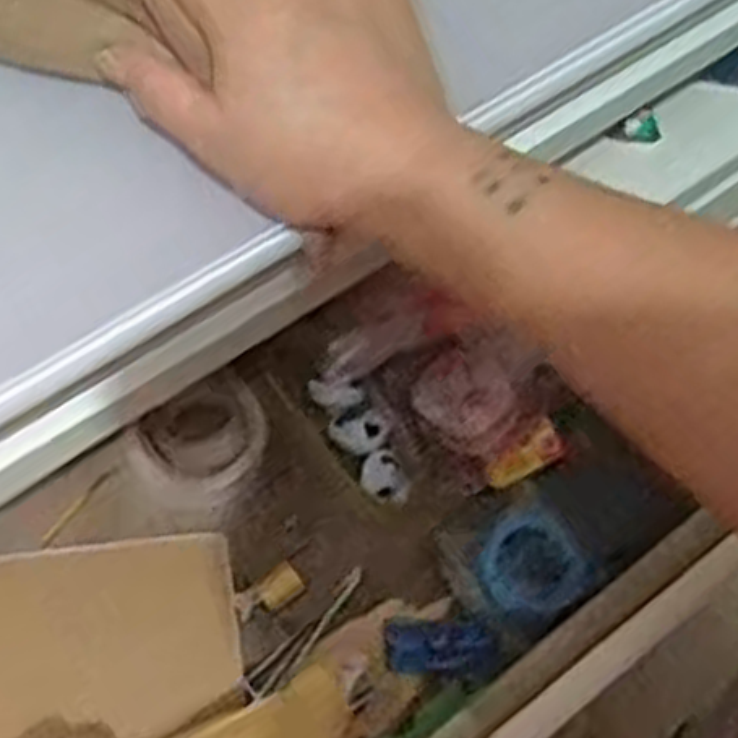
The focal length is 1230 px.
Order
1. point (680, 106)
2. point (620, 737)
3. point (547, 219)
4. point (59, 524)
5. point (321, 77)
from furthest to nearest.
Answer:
point (680, 106) → point (620, 737) → point (59, 524) → point (321, 77) → point (547, 219)

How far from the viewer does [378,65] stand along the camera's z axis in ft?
1.300

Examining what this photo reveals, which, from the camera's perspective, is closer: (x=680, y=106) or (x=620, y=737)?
(x=620, y=737)

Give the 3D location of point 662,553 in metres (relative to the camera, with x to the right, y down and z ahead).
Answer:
(0.097, 0.061, 0.428)

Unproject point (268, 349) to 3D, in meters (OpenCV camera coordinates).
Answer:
(-0.048, -0.010, 0.587)

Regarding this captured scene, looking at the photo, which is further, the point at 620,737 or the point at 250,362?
the point at 620,737

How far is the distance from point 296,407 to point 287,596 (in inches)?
3.45

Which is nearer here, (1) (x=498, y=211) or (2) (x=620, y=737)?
(1) (x=498, y=211)

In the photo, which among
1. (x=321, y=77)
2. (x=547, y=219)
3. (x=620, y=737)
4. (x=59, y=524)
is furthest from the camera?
(x=620, y=737)

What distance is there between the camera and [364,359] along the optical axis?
1.914 feet

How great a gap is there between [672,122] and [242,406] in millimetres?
437

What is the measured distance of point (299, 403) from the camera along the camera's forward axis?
58.7cm

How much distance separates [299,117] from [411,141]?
3.9 cm

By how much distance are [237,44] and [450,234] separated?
102 millimetres

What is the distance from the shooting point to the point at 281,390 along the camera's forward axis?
1.927 ft

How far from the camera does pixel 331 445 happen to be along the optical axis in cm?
58.7

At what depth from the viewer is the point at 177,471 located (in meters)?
0.574

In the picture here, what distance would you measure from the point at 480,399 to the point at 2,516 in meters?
0.229

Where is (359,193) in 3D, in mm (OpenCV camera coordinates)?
(-3, -55, 381)

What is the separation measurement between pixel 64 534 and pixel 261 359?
122 millimetres

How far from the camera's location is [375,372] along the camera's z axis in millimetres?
600

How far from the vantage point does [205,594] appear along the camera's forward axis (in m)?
0.537

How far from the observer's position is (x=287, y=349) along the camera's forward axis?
0.588 meters
